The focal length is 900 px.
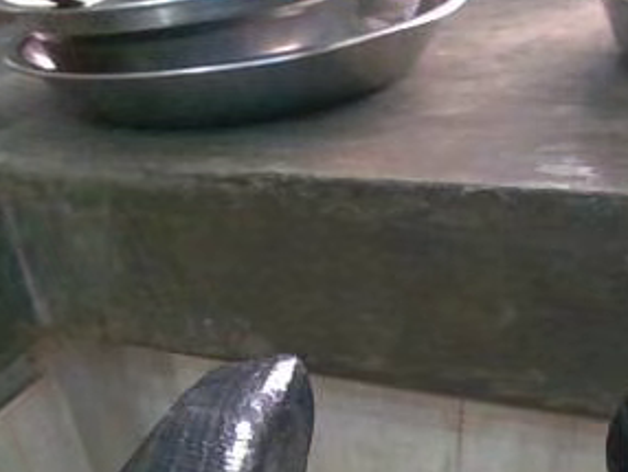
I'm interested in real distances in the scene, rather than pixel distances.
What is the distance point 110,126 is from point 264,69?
0.082 metres

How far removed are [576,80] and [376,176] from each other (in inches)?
4.42

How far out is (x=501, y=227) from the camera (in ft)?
0.828

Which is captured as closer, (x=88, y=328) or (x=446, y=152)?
(x=446, y=152)

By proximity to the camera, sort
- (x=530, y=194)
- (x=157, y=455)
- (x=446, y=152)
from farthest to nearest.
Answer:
(x=446, y=152) → (x=530, y=194) → (x=157, y=455)

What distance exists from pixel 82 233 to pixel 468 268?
147 mm

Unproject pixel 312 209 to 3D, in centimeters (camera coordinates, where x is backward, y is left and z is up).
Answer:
(-28.1, 0.0, 0.8)

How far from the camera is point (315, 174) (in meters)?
0.278

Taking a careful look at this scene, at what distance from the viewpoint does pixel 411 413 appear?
32.6cm

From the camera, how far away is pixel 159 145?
326 millimetres

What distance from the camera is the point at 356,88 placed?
33.6cm

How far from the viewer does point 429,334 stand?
28.1 cm

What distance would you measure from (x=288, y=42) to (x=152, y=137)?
0.060 metres

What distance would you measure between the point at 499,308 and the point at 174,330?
13.0 centimetres

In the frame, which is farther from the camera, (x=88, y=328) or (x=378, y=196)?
(x=88, y=328)

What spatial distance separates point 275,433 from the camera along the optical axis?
8.3 centimetres

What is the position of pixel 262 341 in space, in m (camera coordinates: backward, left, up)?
(-0.317, 0.018, -0.038)

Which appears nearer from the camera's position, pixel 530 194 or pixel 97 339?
pixel 530 194

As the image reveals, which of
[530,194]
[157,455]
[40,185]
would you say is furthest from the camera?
[40,185]

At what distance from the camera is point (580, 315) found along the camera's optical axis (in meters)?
0.252

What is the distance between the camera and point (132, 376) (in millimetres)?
368

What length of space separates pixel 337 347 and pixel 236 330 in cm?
4.0

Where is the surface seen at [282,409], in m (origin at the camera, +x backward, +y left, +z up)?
(-0.088, 0.003, -0.017)
